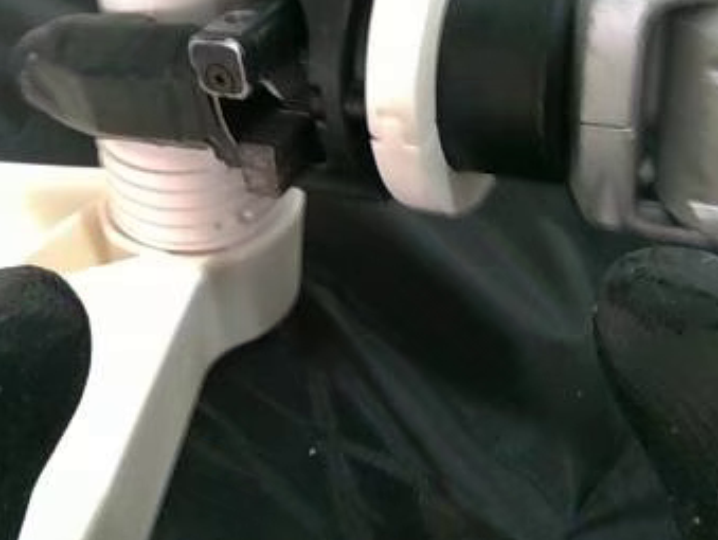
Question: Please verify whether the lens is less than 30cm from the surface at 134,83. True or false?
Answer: true

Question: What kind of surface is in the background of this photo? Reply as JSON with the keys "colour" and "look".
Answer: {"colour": "black", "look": "smooth, wrinkled sheet or fabric"}

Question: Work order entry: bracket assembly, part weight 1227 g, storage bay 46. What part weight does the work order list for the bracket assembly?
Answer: The work order lists a part weight of 1227 g.

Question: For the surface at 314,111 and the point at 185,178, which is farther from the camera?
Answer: The point at 185,178.

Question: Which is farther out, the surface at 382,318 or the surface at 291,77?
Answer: The surface at 382,318 is farther.

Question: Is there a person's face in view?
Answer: No, there isn't.

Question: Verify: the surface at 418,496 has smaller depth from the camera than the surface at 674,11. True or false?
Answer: false

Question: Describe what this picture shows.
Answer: A close-up of a cream-white stand with a ridged, pale pinkish column, next to a black clamp-like part, a white ring and a grey metallic piece, with dark rounded fingertips at the left and right edges.

